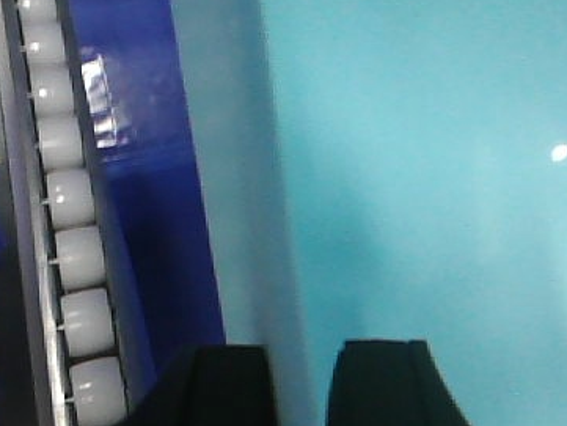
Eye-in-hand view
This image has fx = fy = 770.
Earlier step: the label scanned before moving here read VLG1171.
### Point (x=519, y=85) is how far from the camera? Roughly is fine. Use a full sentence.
Seen from the camera, point (x=519, y=85) lies at a depth of 218 mm.

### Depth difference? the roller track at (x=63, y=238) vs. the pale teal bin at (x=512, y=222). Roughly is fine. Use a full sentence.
In this image, the roller track at (x=63, y=238) is behind the pale teal bin at (x=512, y=222) by roughly 206 mm.

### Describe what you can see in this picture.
Your dark gripper fingers are in front of a smooth light-blue surface, with a dark blue area and a row of small rollers beside it.

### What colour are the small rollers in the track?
White or pale grey

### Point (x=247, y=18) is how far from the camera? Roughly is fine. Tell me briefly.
The distance between the lens and point (x=247, y=18) is 120 mm.

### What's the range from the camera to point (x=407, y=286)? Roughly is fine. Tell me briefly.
Point (x=407, y=286) sits 215 mm from the camera.

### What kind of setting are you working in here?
It looks like a storage or conveyor area with a strip of rollers beside smooth blue surfaces.

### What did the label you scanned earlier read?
The label read VLG1171.

